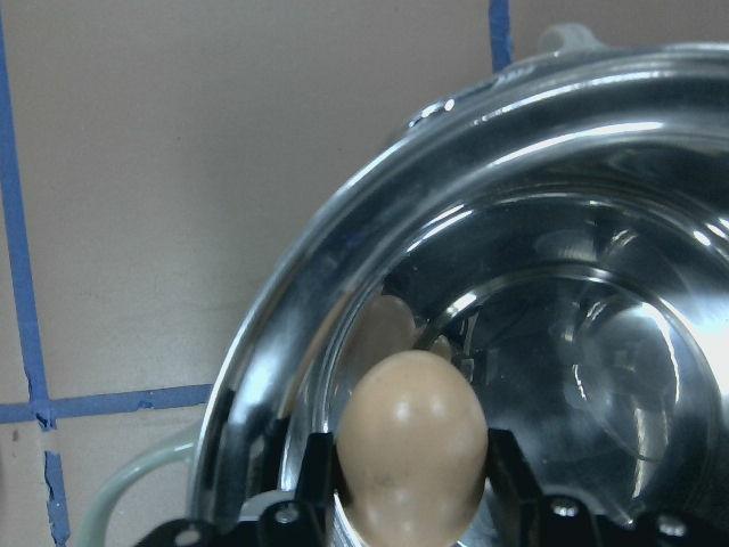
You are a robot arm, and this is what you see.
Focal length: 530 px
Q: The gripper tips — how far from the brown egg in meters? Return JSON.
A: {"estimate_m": 0.03}
